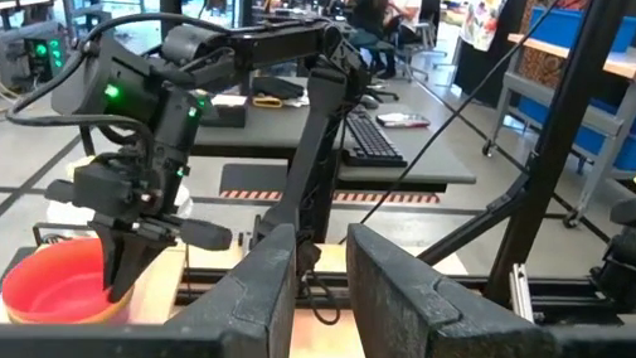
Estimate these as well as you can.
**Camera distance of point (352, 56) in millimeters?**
556

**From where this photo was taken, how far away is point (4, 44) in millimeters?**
3474

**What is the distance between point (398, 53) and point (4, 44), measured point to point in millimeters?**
4044

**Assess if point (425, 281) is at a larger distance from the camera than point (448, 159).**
No

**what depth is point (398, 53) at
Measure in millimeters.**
4856

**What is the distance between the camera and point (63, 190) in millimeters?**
377

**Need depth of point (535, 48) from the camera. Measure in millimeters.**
2982

